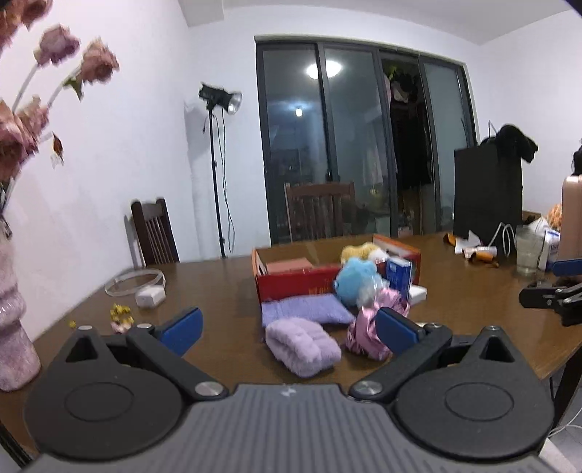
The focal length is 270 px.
Estimate the camera's range to the point at (367, 134). (Unit: feet) Roughly is fine.
8
Estimate the camera's range to the point at (206, 215). (Unit: feet) Roughly is fine.
7
Estimate the camera's range to the point at (332, 197). (Unit: feet) Roughly is fine.
5
Estimate the camera's range to the point at (331, 16). (Unit: feet) Roughly is fine.
6
